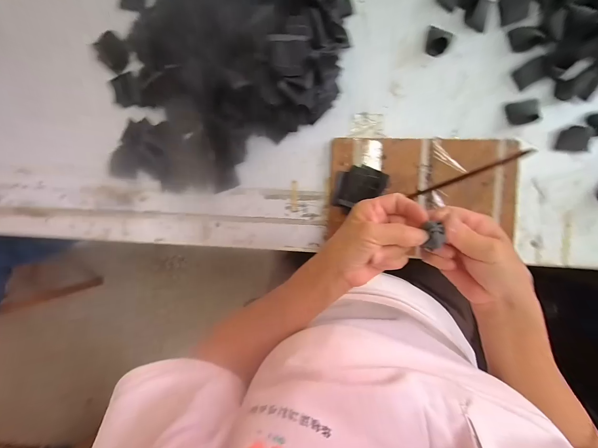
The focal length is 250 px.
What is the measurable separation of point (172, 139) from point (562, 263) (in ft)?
2.073

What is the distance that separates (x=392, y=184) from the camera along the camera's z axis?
39.2 cm

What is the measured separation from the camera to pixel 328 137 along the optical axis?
408 mm

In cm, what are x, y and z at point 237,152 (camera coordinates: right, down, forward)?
(-9.8, -11.3, 40.7)

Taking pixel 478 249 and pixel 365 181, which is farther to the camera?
pixel 365 181

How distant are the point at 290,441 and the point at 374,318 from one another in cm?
17.6

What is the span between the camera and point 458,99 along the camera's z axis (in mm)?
386

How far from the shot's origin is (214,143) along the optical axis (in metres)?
0.411

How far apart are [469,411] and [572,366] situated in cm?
72.6

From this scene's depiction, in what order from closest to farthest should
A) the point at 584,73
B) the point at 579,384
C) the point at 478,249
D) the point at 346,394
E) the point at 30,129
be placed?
the point at 346,394
the point at 478,249
the point at 584,73
the point at 30,129
the point at 579,384

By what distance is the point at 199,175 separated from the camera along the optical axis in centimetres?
42.5

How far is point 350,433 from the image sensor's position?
15.7cm

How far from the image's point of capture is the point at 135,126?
0.426 m

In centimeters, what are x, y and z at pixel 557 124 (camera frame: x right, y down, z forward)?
(37.9, -14.6, 37.4)

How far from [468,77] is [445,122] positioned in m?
0.069

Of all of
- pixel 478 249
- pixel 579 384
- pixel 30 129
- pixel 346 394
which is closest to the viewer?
pixel 346 394

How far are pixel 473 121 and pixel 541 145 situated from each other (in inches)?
4.09

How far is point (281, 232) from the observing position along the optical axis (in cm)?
41.7

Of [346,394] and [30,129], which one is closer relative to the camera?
[346,394]

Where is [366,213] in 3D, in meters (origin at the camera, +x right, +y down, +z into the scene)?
(0.069, -0.011, 0.259)

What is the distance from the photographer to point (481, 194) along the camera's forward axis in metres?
0.383

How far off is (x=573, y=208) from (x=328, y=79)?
0.407 meters

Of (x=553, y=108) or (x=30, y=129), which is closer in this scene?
(x=553, y=108)
